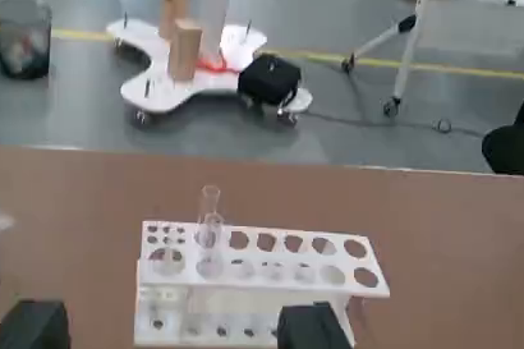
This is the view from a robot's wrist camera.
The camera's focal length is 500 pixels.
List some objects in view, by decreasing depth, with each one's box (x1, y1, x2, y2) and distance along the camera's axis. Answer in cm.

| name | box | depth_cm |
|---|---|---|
| wooden block | [167, 18, 203, 82] | 200.3 |
| clear glass test tube | [198, 184, 221, 224] | 42.4 |

